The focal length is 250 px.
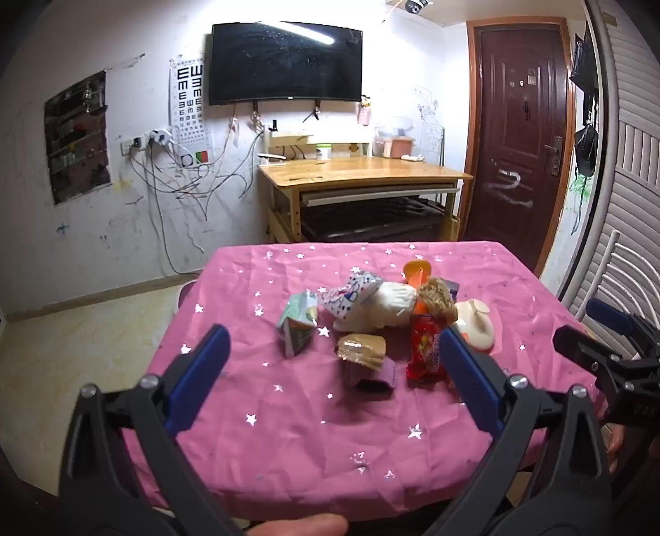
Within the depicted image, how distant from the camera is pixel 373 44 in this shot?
130.8 centimetres

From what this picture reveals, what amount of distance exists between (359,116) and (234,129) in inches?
32.85

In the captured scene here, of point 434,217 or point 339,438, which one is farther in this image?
point 434,217

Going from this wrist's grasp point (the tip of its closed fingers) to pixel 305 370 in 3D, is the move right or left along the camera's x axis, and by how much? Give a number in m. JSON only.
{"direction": "left", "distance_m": 0.027}

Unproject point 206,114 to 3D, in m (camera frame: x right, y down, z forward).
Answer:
(-0.749, -0.851, 1.174)

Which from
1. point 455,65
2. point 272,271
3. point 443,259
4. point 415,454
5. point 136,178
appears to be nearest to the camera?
point 415,454

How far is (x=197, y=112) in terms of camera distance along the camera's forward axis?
1.143 m

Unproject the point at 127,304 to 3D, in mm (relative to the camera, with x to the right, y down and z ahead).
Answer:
(-1477, 314, 1353)

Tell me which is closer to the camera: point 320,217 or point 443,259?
point 443,259

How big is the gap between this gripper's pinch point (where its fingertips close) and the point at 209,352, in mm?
65

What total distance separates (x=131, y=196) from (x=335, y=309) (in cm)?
162.3

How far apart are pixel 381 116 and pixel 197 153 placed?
127.1 cm

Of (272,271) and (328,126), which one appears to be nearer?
(272,271)

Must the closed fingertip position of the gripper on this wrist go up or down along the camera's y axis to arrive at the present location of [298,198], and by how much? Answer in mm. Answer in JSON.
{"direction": "up", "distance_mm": 295}

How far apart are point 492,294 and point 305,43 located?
1.629 meters

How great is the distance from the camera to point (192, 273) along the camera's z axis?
1.589 meters

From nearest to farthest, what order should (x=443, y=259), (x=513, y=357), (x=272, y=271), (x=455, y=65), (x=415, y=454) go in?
(x=415, y=454) → (x=513, y=357) → (x=272, y=271) → (x=443, y=259) → (x=455, y=65)

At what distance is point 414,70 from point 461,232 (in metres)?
1.448

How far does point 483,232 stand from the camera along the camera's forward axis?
1.853 m

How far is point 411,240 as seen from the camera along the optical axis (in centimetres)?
140.6

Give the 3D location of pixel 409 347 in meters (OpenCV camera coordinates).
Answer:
(0.080, 0.093, 0.252)

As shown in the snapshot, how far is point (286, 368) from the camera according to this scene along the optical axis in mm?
228

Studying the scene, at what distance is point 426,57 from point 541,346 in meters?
2.229

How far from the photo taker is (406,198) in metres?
1.669

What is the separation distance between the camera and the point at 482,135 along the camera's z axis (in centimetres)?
161.4

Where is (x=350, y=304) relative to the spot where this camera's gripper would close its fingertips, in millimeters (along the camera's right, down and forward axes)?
(16, 8, 113)

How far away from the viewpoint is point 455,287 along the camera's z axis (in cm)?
32.7
